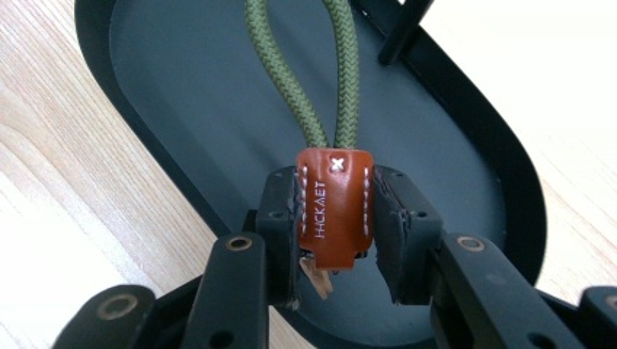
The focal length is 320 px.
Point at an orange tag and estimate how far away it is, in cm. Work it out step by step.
Position in the image: (335, 170)
Edges: (334, 149), (334, 269)
Size in pixels = 269 − 149 = 120 px
Physical size ≈ 3.2 cm
Distance = focal length × physical size ÷ size in pixels = 320 × 3.2 ÷ 120 = 8.5 cm
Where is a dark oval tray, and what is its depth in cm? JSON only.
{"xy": [170, 54], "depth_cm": 19.4}
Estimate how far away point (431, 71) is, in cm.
18.7
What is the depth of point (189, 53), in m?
0.19
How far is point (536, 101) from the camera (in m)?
0.20
